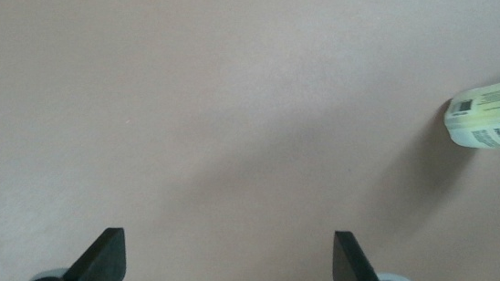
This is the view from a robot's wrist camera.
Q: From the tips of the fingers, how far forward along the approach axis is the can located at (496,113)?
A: 8.8 in
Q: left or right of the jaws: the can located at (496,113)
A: Right
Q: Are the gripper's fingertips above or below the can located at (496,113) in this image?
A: Below
